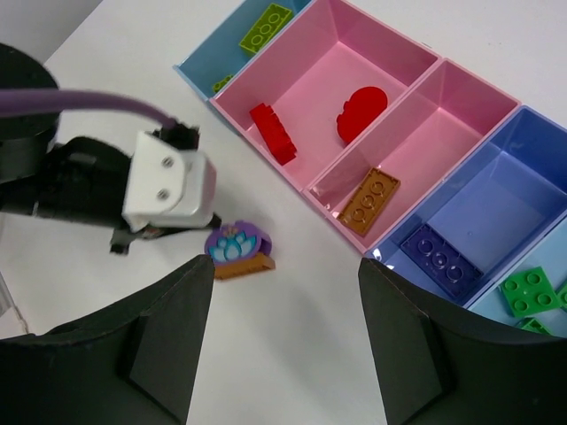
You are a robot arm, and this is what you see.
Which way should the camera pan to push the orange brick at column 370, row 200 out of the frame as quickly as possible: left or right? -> left
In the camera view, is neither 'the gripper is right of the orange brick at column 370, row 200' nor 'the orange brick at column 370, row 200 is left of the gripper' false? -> no
